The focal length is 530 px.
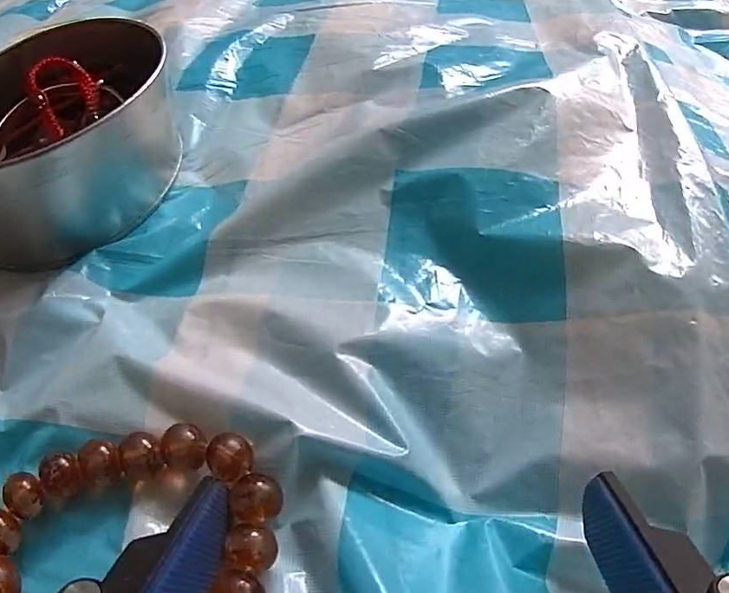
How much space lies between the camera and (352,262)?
166mm

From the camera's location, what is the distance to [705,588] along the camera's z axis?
0.209ft

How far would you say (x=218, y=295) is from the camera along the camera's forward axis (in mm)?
159

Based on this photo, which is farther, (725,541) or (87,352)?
(87,352)

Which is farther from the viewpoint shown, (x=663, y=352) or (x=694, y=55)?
(x=694, y=55)

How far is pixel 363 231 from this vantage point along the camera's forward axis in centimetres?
17.3

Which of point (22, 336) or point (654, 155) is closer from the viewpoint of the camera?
point (22, 336)

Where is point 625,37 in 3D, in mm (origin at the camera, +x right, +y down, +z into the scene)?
(132, -140, 232)

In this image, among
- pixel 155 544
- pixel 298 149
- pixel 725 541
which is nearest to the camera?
pixel 155 544

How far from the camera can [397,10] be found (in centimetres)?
27.9

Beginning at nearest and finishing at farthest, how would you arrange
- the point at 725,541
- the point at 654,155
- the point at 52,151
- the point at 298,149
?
the point at 725,541 < the point at 52,151 < the point at 654,155 < the point at 298,149

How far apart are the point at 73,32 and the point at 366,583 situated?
0.232 meters

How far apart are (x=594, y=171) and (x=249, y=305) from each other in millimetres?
122

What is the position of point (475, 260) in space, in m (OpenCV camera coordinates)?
(0.034, -0.011, 0.161)

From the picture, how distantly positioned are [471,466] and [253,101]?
0.177m

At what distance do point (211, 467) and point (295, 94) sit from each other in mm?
166

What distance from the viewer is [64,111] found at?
0.179m

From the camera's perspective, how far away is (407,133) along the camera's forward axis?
186 millimetres

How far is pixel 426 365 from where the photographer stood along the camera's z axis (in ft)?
0.470

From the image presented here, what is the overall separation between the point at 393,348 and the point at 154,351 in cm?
6.8

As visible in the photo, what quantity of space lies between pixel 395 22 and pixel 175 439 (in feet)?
0.787

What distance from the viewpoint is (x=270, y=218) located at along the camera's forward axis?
17.4 cm

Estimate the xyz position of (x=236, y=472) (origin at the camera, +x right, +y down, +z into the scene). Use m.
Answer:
(-0.030, 0.040, 0.116)
